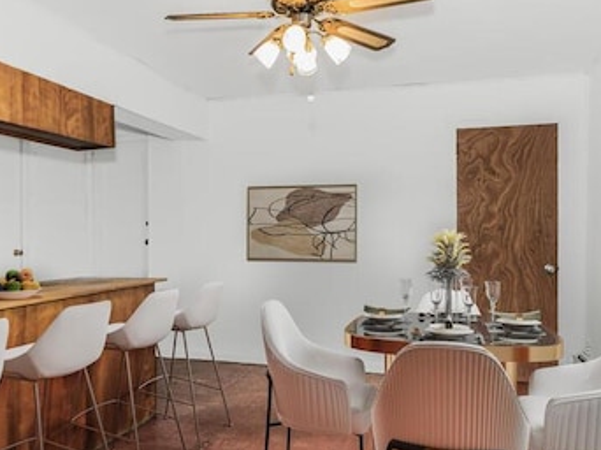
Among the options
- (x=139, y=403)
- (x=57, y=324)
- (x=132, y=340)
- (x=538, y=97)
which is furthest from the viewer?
(x=538, y=97)

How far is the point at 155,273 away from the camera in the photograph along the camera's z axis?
6.11 m

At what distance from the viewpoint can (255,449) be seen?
3.52 m

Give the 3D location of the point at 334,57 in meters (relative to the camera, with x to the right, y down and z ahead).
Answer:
(0.17, -0.84, 3.03)

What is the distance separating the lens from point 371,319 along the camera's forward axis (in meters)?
3.28

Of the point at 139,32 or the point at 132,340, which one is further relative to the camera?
the point at 139,32

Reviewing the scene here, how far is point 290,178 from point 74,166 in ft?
7.22

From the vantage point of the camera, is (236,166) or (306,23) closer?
(306,23)

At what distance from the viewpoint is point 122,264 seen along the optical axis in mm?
6171

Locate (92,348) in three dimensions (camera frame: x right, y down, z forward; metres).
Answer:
(-0.92, 0.55, 2.66)

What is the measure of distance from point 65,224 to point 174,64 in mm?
2145

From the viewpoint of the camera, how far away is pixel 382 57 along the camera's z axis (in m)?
4.60

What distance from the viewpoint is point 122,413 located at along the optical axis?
3721mm

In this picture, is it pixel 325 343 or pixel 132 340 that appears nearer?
pixel 132 340

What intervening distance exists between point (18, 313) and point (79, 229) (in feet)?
11.0

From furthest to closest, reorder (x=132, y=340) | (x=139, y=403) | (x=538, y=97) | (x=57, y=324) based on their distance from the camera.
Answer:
(x=538, y=97), (x=139, y=403), (x=132, y=340), (x=57, y=324)

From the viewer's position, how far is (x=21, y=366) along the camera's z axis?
2.44 meters

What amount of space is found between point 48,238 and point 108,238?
27.0 inches

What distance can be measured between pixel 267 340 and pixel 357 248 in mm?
2946

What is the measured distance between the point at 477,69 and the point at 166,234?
129 inches

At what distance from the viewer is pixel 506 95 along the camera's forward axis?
17.0 feet

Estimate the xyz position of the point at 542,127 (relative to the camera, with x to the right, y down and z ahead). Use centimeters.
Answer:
(195, -78, 491)

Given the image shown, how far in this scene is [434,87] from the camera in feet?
17.5
